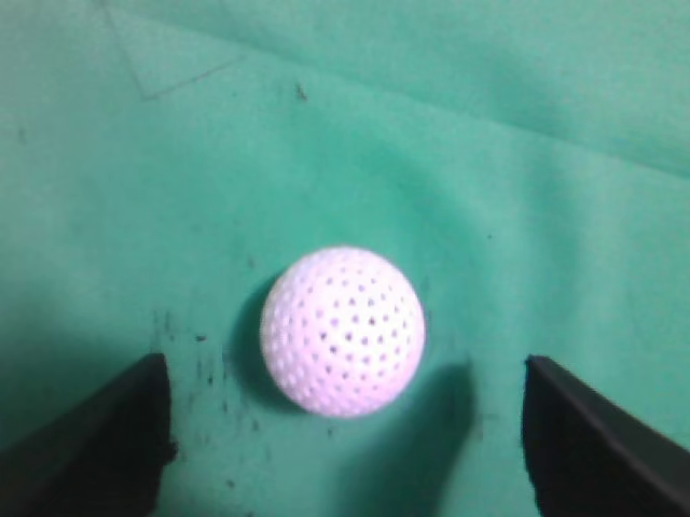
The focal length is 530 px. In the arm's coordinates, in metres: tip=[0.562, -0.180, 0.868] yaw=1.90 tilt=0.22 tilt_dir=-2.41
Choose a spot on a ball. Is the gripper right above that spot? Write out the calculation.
Ball: at (342, 331)
Where the gripper would land: (342, 349)
Offset right in the image ≈ 0.000 m
Offset up in the image ≈ 0.005 m
Image right, in the arm's axes = (cos(yaw), sin(yaw)) = (cos(1.90), sin(1.90)) = (-0.323, 0.946)
Image up, in the arm's axes = (-sin(yaw), cos(yaw)) = (-0.946, -0.323)
Move = offset right × image right + offset up × image up = 0.000 × (-0.323, 0.946) + 0.005 × (-0.946, -0.323) = (-0.005, -0.002) m
Goal = tip + move = (0.562, -0.180) + (-0.005, -0.002) = (0.557, -0.182) m
Distance to move = √((-0.005)² + (-0.002)²) = 0.005 m
Lined up (within 0.02 m)? 0.005 < 0.02, so yes
